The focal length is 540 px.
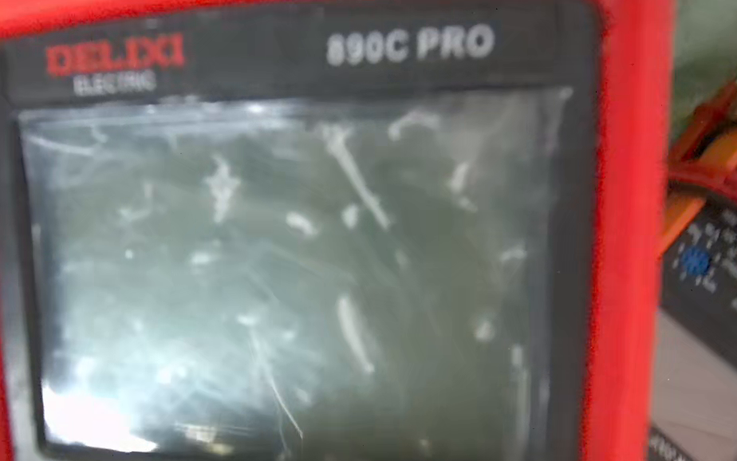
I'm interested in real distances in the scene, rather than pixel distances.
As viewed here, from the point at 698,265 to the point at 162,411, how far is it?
199 mm

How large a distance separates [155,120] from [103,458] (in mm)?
36

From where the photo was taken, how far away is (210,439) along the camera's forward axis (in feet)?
0.186

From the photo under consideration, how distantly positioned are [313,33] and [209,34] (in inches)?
0.43

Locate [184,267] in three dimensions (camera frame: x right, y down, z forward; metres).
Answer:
(-0.021, 0.004, 0.058)

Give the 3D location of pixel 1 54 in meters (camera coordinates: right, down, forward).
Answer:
(-0.041, -0.018, 0.057)

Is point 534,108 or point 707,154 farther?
point 707,154

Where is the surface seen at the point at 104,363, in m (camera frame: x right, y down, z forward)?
(-0.031, 0.014, 0.057)

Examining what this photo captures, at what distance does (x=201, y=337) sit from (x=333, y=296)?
0.016 m

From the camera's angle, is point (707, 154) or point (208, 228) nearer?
point (208, 228)

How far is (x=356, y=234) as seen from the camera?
0.058 meters

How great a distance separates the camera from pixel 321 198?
0.058 meters

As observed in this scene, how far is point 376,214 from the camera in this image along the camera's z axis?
58 mm

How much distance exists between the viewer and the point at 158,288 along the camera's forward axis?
0.189 ft

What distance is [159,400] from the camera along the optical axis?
5.7 cm

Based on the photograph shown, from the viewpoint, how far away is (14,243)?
2.24 inches

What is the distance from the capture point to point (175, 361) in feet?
0.188

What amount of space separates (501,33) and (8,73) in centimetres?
5.3

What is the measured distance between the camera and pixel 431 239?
57 mm

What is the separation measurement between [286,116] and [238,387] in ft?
0.092
